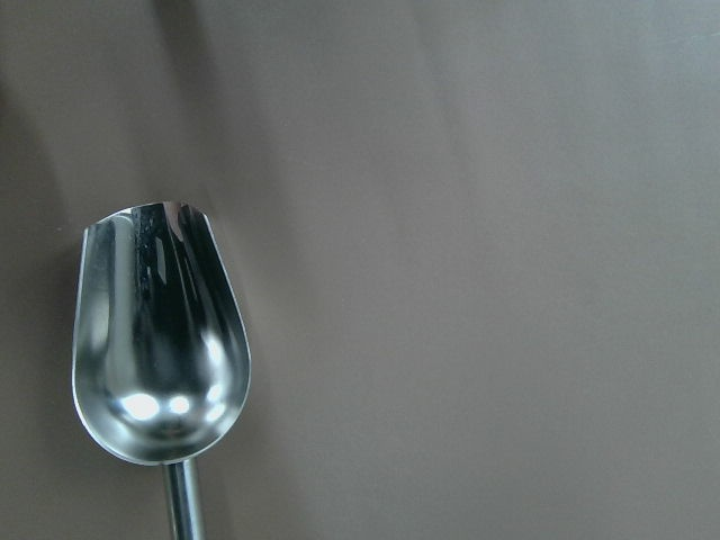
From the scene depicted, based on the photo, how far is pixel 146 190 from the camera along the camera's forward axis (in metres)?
0.322

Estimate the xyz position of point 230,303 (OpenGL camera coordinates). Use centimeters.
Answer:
(-7.9, -2.1, -31.2)

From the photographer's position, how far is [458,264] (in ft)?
1.112

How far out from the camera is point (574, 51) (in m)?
0.335

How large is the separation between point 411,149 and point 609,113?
13.3 cm

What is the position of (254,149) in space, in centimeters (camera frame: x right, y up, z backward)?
(-6.7, 7.5, -32.5)

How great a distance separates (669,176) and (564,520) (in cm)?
24.3

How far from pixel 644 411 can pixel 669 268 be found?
9.9 cm

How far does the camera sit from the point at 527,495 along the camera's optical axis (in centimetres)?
35.2

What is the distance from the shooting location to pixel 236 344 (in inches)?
12.11

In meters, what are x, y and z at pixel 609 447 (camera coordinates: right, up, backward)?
(0.169, -0.122, -0.354)

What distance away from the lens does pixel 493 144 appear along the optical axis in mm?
335

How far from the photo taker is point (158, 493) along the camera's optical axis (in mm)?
334

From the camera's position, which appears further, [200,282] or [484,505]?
[484,505]

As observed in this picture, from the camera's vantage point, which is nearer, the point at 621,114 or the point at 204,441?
the point at 204,441

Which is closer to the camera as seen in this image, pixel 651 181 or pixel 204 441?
pixel 204 441

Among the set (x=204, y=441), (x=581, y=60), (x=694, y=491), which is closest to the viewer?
(x=204, y=441)

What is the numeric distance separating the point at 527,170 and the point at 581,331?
113mm

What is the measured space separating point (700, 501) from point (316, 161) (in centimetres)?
35.3

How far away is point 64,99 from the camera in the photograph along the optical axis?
315 mm

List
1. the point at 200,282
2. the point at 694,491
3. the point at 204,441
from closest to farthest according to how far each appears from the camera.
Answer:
the point at 204,441, the point at 200,282, the point at 694,491

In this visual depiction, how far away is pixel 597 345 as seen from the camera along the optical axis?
349 mm

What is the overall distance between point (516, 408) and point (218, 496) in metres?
0.204
